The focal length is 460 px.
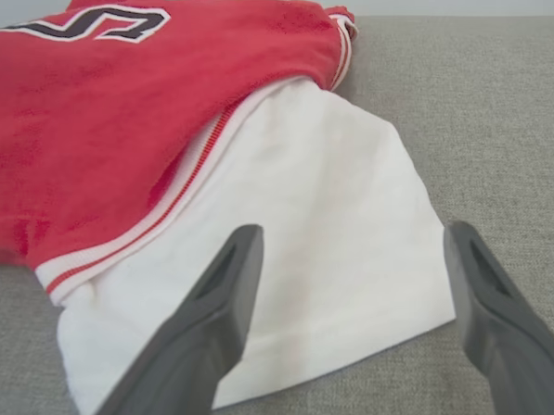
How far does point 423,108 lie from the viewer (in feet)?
0.78

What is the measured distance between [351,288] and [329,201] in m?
0.03

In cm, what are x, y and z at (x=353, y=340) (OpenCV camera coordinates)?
(2.5, 4.3, 14.4)

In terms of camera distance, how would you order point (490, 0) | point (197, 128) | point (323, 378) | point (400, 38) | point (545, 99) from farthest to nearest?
point (490, 0) → point (400, 38) → point (545, 99) → point (197, 128) → point (323, 378)

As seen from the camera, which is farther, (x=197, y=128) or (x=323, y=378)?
(x=197, y=128)

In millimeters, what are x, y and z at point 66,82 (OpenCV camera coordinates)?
(-78, -47, 192)

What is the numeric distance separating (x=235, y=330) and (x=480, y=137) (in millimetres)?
174

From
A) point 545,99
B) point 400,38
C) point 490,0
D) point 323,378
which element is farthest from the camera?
point 490,0

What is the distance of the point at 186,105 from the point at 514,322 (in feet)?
0.45

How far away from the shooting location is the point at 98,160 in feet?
0.59

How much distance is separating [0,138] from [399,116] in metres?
0.17

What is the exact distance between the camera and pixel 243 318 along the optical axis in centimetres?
9.4

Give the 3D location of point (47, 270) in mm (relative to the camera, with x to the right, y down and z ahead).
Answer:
(-76, 21, 170)

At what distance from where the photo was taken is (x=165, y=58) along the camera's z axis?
0.19 m

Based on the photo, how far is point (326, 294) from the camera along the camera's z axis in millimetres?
154

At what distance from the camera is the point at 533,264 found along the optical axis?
0.15 m

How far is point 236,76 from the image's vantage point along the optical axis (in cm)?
17.5

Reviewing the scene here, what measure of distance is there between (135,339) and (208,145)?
0.228ft

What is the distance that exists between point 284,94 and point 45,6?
59.9 cm

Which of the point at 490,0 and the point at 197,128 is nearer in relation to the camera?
the point at 197,128

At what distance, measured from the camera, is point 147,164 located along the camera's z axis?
172 mm

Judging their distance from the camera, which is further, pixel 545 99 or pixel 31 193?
pixel 545 99

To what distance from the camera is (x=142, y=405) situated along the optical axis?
2.70 inches
